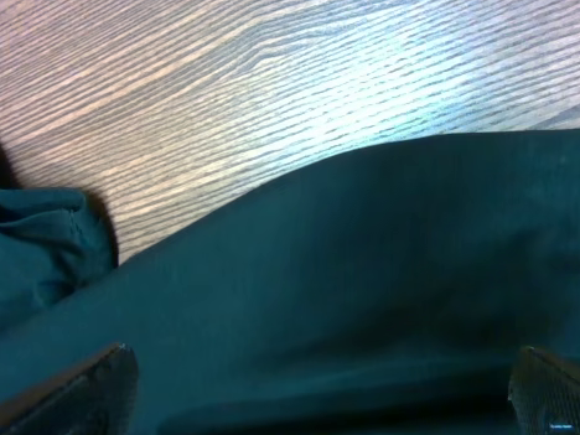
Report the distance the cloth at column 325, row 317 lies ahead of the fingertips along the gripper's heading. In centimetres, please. Around 11.5 centimetres forward.
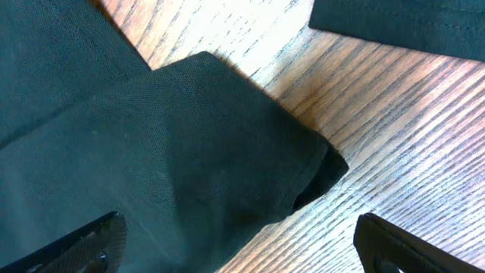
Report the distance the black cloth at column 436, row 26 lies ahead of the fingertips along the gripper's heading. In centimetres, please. Around 4.0 centimetres forward.
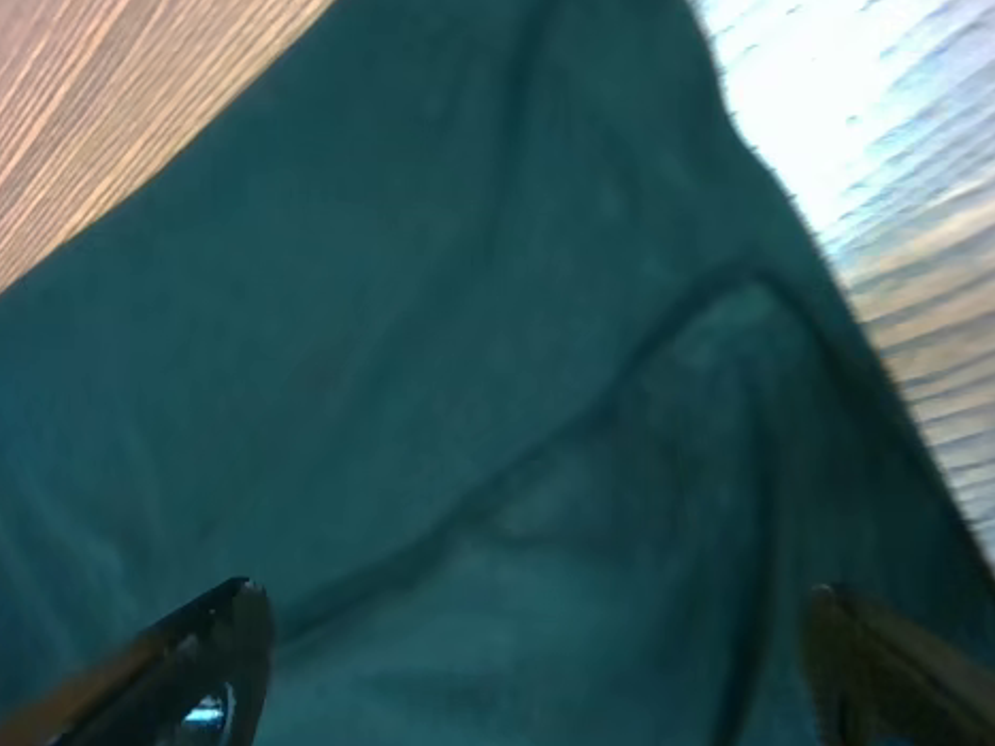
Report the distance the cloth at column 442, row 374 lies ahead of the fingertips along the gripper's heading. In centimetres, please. Around 13.7 centimetres forward.
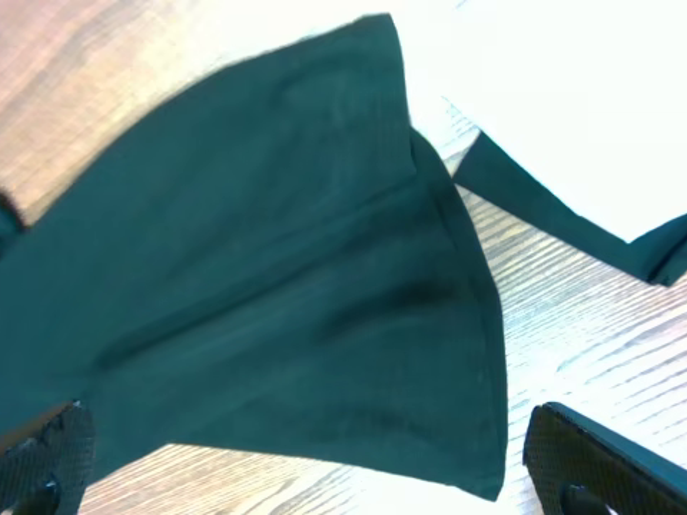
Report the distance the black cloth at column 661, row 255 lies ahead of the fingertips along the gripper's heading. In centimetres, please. Around 19.1 centimetres forward.
